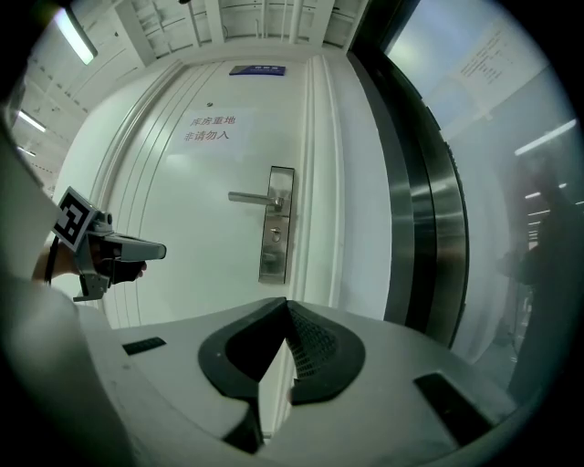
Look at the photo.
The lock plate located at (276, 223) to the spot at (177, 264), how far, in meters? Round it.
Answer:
0.32m
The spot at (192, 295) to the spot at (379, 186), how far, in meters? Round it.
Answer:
0.67m
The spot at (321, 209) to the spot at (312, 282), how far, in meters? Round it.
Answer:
0.19m
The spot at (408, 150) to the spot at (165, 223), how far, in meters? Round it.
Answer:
0.85m
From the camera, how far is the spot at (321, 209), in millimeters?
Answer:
347mm
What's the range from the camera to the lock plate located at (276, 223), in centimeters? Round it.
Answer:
37cm
